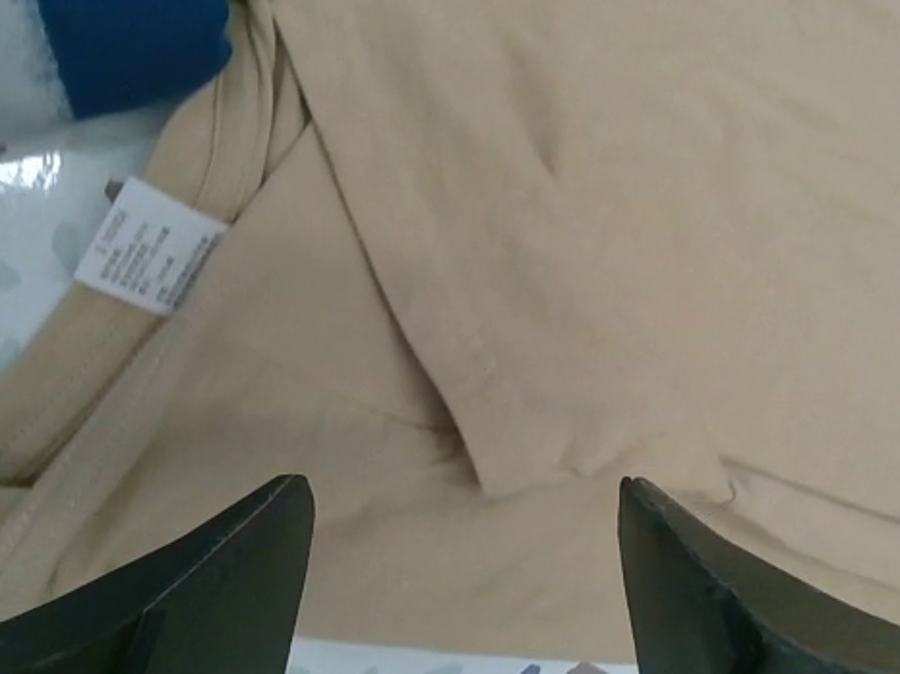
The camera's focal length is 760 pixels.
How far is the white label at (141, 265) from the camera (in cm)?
20.4
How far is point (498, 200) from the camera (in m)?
0.252
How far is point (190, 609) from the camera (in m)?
0.088
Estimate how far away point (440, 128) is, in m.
0.239
